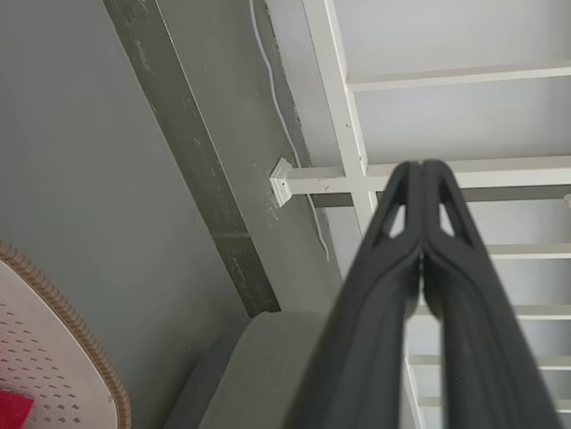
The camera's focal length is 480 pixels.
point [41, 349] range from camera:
48.6cm.
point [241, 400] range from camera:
68.9cm.
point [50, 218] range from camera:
60.4cm.
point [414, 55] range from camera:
94.7cm.
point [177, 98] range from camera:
71.8cm.
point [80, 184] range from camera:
63.9cm.
